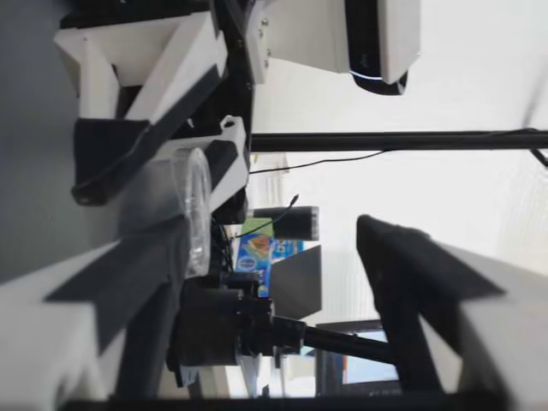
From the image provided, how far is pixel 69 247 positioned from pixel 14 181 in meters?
0.093

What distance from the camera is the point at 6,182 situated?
34.6 cm

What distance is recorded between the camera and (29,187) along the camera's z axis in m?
0.375

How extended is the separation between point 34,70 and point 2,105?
2.01 inches

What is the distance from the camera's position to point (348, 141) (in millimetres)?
741

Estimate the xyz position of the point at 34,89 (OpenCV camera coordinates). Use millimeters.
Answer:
(-180, -80, 384)

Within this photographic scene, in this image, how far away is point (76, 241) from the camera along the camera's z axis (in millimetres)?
447

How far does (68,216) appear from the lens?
17.01 inches

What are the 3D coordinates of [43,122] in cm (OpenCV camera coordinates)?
(-17.9, -5.8, 39.5)

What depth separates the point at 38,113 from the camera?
0.387 m

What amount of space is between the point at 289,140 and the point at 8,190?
44.0cm

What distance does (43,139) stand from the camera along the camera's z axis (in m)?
0.394

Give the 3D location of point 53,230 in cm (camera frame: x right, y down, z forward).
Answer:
(-17.8, 2.1, 40.8)

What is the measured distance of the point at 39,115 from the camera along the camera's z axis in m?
0.390

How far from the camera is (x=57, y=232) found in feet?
1.361
